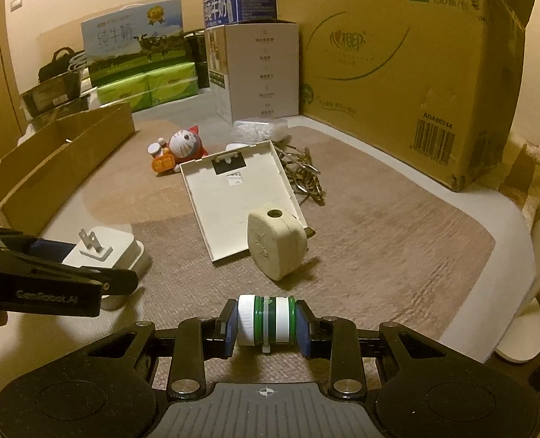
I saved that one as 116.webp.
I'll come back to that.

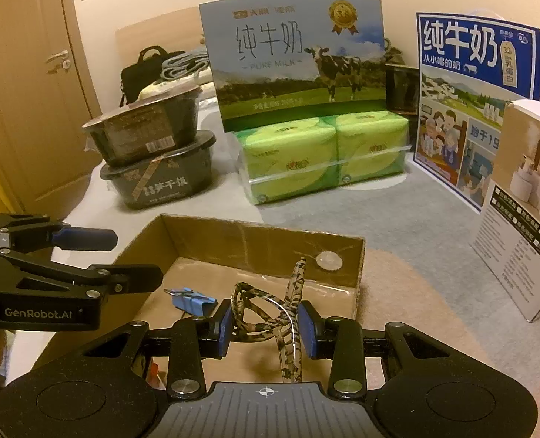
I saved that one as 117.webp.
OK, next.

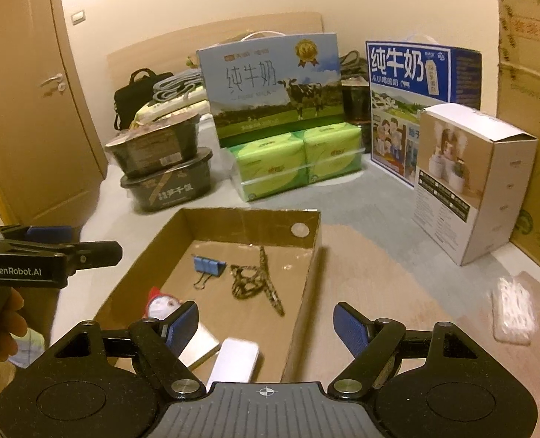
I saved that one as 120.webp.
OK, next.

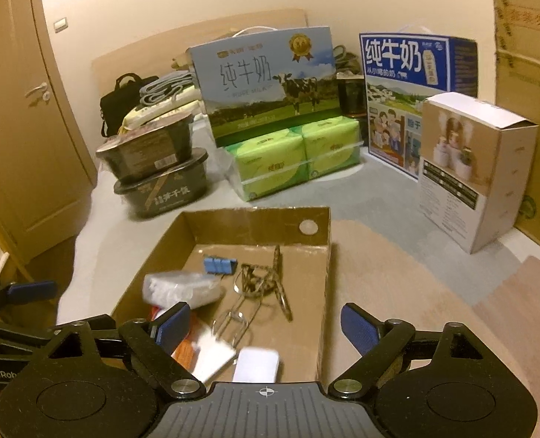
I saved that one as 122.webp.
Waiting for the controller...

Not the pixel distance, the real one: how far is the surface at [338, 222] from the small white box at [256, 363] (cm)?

25.2 cm

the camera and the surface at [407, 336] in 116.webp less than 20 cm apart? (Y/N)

Y

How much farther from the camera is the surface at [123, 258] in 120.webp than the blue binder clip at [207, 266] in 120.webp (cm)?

7.3 cm

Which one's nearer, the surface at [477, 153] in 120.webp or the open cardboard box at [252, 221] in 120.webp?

The surface at [477, 153] in 120.webp

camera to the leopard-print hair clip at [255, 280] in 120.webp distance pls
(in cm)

34.5 cm

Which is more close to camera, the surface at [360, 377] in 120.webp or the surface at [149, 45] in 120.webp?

The surface at [360, 377] in 120.webp

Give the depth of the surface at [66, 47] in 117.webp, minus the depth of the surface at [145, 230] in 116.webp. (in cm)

73.0 cm

